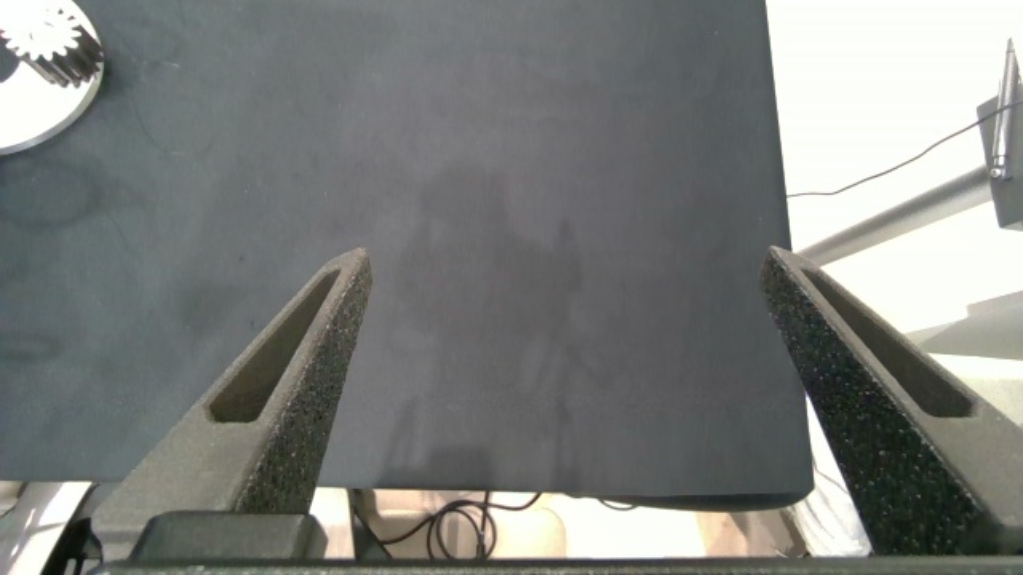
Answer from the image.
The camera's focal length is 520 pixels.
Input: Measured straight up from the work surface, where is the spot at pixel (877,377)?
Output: 27.7 centimeters.
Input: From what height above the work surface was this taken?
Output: 35.1 centimeters.
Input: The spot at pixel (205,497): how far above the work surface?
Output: 27.6 centimeters.
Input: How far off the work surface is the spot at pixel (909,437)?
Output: 28.2 centimeters.
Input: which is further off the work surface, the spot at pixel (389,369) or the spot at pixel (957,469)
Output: The spot at pixel (957,469).
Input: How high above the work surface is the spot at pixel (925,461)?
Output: 28.4 centimeters.
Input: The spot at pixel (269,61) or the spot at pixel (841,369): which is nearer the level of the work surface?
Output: The spot at pixel (269,61).
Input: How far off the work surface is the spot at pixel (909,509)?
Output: 27.9 centimeters.
